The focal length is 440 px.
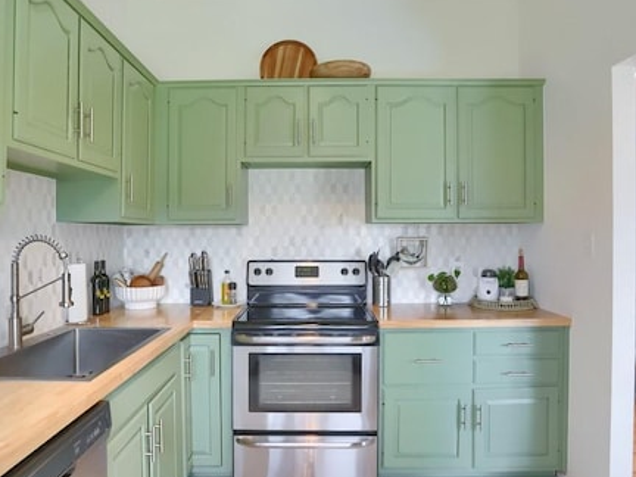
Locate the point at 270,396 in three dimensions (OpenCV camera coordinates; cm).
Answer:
(-25, 82, 229)

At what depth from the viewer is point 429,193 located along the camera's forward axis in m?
2.59

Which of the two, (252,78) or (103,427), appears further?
(252,78)

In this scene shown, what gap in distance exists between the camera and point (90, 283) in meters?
2.48

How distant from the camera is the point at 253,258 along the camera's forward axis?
2918mm

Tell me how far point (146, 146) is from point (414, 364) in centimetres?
191

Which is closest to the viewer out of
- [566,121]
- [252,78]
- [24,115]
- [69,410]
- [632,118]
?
[69,410]

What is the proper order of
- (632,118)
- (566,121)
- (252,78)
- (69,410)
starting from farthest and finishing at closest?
1. (252,78)
2. (566,121)
3. (632,118)
4. (69,410)

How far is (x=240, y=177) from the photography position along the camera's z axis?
2.64 meters

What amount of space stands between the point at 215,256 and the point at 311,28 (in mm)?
1626

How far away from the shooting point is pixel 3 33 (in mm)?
1289

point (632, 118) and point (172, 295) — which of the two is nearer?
point (632, 118)

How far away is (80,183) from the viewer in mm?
2176

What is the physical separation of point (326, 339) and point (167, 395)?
784 millimetres

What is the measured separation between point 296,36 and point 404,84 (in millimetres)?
818

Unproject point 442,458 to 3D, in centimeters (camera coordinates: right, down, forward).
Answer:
(67, 119, 235)

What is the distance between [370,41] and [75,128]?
6.35ft

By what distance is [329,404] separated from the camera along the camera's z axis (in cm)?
228

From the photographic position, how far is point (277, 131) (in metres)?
2.60

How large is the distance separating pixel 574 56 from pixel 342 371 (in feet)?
6.71

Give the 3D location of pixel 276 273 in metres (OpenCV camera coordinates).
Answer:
(-0.27, 0.22, 2.82)

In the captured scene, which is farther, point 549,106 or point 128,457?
point 549,106

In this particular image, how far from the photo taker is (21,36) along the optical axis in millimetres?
1378
